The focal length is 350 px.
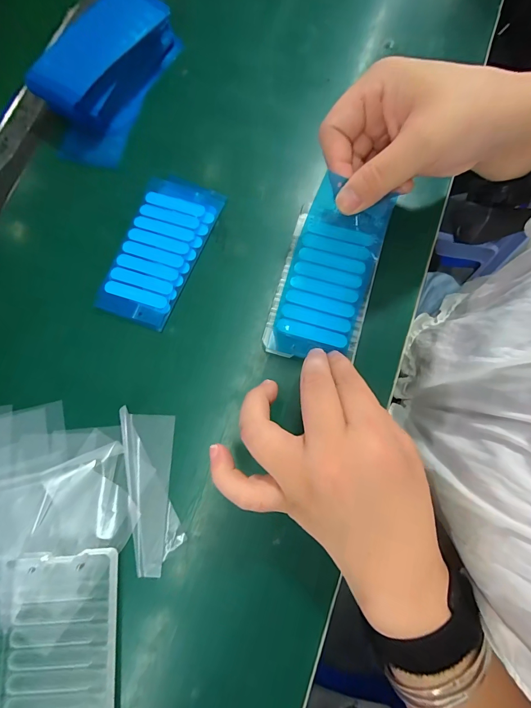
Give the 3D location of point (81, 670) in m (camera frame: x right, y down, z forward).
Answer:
(-0.111, 0.191, 0.209)

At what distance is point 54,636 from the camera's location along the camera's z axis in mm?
214

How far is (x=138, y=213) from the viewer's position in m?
0.284

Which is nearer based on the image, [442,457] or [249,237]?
[442,457]

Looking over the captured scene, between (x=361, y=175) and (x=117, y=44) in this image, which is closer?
(x=361, y=175)

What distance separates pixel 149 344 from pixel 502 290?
0.821ft

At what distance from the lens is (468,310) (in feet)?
0.877

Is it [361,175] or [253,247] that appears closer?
[361,175]

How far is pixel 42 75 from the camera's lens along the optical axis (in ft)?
0.931

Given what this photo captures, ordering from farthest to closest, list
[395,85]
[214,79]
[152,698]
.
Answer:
[214,79]
[152,698]
[395,85]

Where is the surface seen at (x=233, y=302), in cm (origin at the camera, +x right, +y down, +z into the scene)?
(-2.5, -4.0, 27.2)

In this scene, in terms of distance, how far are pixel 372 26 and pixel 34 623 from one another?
1.786ft

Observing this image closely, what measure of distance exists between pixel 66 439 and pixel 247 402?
14.7 cm

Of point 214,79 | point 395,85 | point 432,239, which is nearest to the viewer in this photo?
point 395,85

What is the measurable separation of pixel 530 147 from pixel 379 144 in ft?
0.306

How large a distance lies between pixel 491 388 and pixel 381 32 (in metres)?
0.339

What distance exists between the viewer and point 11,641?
0.212 metres

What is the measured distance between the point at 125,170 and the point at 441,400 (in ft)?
1.052

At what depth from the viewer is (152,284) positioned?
26.9cm

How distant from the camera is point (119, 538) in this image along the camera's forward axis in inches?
9.13

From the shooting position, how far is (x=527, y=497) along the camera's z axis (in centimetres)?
16.2

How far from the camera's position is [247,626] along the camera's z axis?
0.749 ft

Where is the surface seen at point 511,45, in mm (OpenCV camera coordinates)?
(375, -471, 529)
